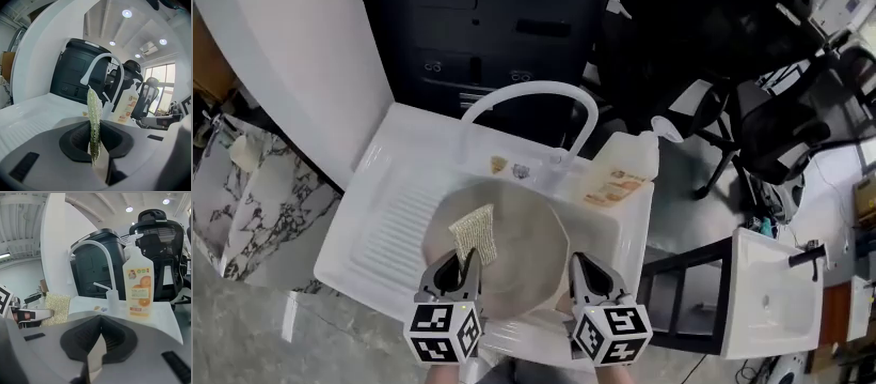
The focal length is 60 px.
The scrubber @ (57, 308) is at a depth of 19.9 cm.
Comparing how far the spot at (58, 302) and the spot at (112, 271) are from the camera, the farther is the spot at (112, 271).
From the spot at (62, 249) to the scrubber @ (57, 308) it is 60.0 cm.
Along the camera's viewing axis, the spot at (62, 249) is 53.9 cm out.
